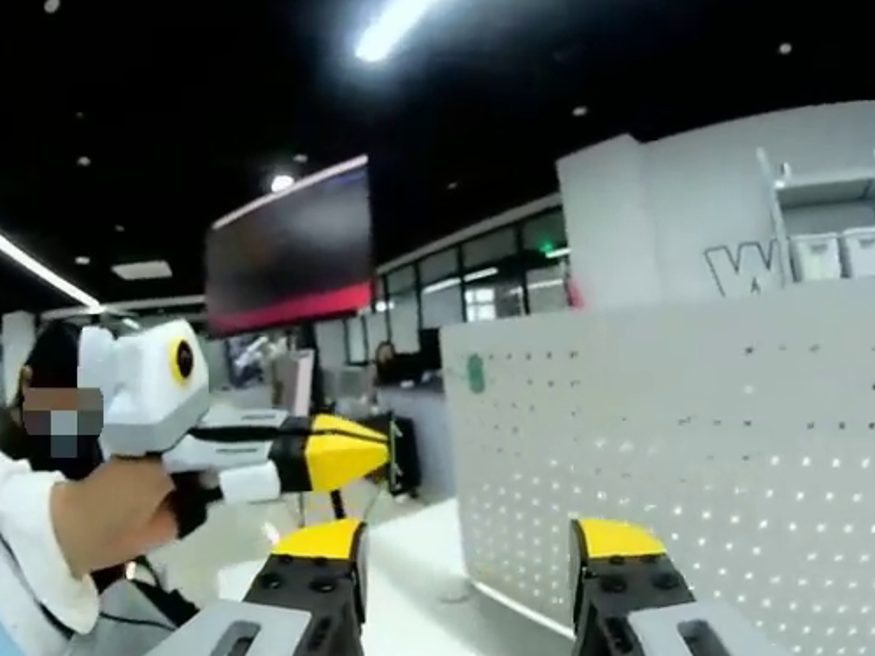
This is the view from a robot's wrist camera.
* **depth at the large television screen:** 75.6 centimeters
